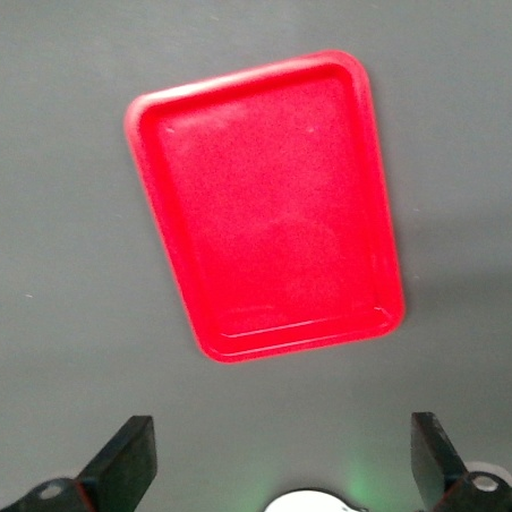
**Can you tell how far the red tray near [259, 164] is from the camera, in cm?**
51.3 cm

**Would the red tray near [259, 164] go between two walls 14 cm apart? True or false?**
false

